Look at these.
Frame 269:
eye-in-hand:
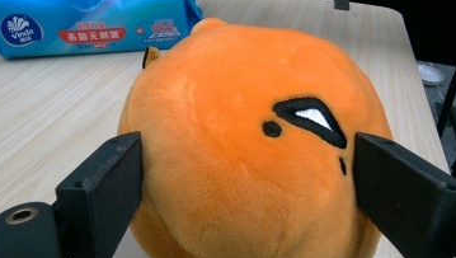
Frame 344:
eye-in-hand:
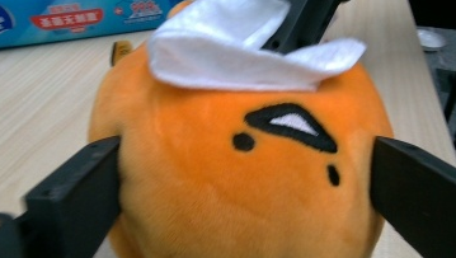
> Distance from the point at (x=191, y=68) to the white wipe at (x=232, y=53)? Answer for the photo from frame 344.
1.4 cm
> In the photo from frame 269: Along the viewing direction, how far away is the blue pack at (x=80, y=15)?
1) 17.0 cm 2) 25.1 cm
2)
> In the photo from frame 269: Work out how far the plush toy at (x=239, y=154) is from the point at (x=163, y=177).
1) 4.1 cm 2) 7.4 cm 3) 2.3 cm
3)
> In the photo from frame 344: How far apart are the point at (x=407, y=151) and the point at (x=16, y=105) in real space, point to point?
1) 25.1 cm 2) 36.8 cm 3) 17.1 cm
1)
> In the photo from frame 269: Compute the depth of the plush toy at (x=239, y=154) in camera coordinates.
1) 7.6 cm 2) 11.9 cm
1)
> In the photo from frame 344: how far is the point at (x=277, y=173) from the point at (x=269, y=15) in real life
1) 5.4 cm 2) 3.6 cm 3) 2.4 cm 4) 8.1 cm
1)
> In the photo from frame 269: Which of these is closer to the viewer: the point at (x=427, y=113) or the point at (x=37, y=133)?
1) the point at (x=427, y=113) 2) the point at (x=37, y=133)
2)
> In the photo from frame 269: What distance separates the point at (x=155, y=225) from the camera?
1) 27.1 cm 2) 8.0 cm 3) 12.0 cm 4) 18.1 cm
2)
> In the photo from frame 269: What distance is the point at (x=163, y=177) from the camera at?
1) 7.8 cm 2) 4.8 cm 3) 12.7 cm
1)
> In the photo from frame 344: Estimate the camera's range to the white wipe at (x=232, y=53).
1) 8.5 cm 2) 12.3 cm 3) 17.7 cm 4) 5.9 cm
1)
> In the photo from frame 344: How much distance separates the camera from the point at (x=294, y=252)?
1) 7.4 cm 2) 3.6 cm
1)
